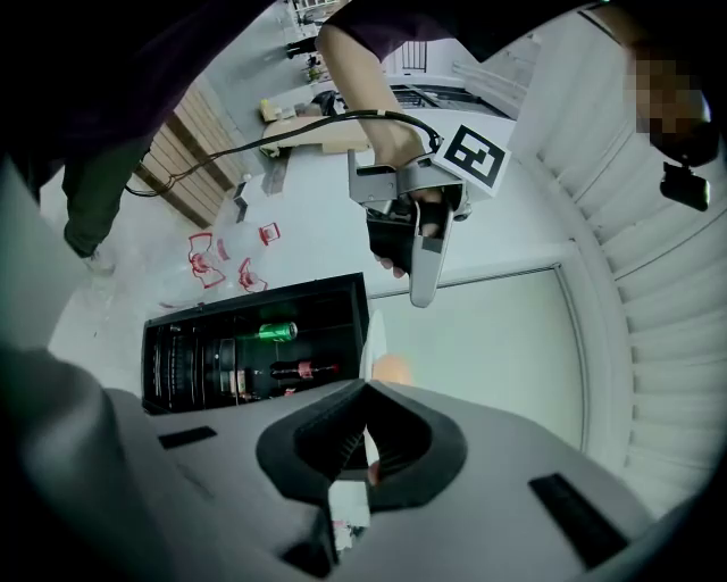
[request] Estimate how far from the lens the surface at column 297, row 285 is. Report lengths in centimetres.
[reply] Approximately 38.4 cm
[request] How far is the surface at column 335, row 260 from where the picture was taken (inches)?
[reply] Approximately 39.5 in
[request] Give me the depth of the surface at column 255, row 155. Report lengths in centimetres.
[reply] Approximately 112.4 cm
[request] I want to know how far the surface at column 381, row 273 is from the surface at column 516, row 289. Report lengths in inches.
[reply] Approximately 37.2 in
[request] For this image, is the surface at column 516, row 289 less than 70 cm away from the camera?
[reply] No
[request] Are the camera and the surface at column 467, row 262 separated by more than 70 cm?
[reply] Yes
